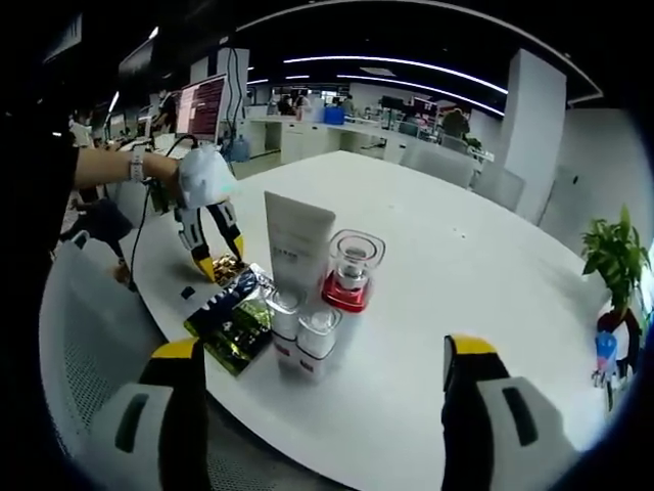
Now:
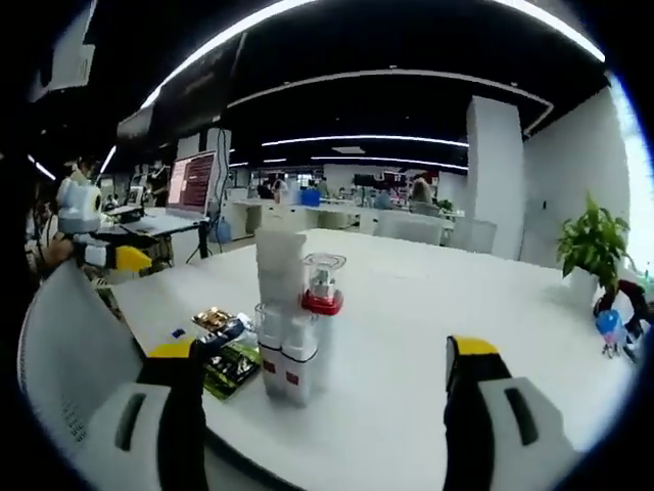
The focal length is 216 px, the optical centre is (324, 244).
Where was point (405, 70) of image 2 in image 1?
[443, 3]
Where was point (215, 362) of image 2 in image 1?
[226, 329]
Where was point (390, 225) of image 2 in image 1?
[418, 155]
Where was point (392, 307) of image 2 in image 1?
[416, 263]
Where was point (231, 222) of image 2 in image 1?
[249, 139]
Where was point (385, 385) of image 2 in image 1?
[398, 363]
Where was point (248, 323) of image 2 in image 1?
[261, 276]
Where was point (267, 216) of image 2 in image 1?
[287, 132]
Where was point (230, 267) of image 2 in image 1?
[244, 199]
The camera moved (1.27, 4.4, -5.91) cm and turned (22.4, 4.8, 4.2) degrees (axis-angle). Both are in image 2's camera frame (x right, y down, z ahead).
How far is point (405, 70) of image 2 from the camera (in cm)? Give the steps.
Same point in image 1: (443, 3)
Lens distortion: too large to triangulate
Depth ≈ 186.9 cm
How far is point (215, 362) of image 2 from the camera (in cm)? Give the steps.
Same point in image 1: (226, 329)
Lens distortion: too large to triangulate
Depth ≈ 23.4 cm
